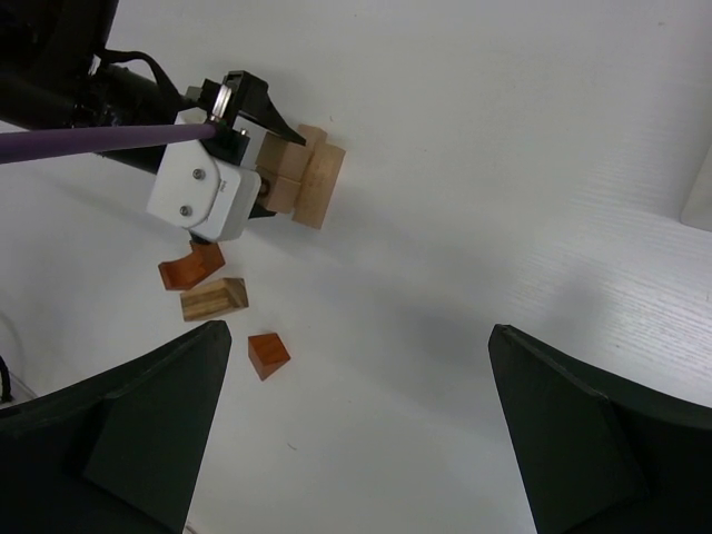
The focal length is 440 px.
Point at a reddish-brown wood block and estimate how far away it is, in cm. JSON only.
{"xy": [268, 353], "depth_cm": 38.8}
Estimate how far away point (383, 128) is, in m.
0.378
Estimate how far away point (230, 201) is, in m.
0.223
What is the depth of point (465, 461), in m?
0.334
